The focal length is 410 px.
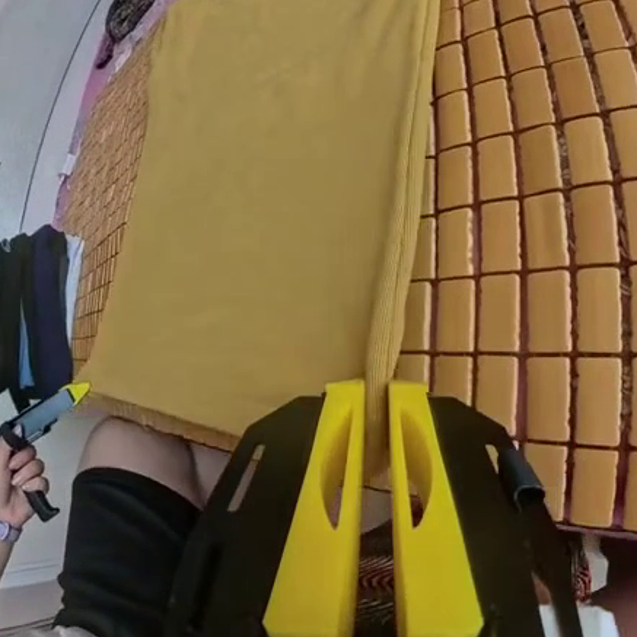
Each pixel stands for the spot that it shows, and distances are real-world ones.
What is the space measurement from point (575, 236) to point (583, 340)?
0.050 metres

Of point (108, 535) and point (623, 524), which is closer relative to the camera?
point (623, 524)

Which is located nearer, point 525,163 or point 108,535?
point 525,163

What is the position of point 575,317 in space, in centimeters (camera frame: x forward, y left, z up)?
(16.6, -11.7, 0.4)

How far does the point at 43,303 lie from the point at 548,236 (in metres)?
0.911

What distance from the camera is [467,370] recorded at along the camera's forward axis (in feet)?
0.651

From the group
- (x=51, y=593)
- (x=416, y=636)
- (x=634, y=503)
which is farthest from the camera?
(x=51, y=593)

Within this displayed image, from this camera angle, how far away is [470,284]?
0.204 metres

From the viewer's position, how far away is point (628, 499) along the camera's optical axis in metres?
0.134

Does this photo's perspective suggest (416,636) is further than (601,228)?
No

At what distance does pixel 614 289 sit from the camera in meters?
0.153

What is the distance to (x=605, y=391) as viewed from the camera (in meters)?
0.150

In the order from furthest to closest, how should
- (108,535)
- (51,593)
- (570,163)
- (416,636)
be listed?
(51,593)
(108,535)
(570,163)
(416,636)

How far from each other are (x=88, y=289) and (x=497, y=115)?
76.1cm

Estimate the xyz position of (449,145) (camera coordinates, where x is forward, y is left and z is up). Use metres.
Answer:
(0.225, -0.073, 0.104)

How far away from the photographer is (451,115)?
8.89 inches

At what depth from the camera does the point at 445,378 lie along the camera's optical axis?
0.206 meters

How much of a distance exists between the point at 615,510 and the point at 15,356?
0.975 metres

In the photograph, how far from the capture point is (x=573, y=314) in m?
0.166

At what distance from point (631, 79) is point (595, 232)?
3.53 inches

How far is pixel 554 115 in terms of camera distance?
0.182 metres

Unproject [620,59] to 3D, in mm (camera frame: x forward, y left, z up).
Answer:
(157, -149, 145)

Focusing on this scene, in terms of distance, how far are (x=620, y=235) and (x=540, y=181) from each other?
49 mm
